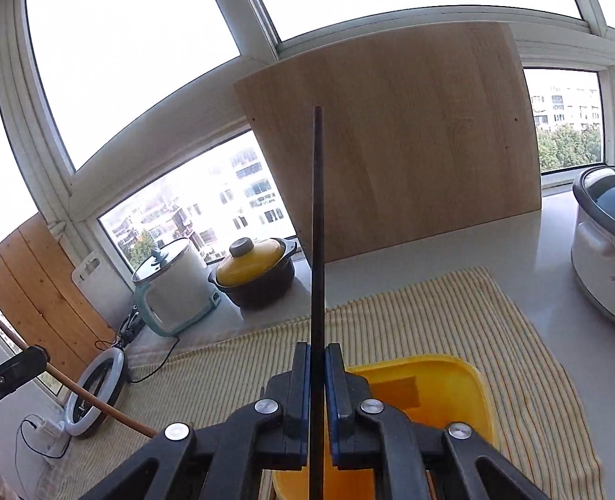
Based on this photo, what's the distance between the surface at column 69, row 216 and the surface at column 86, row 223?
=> About 6.6 centimeters.
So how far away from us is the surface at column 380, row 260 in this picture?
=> Looks like 54.5 centimeters.
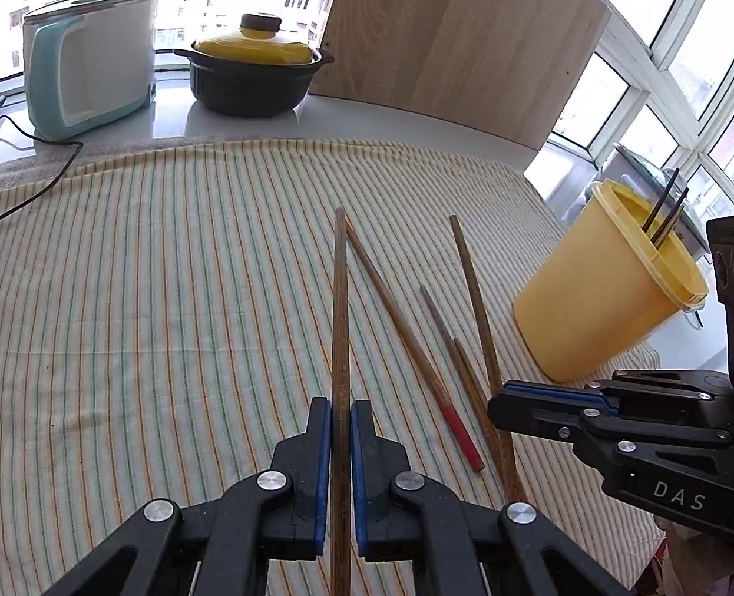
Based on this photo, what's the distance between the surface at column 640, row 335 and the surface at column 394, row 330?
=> About 18.4 centimeters.
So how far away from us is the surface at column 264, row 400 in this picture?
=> Looks like 18.5 centimeters.
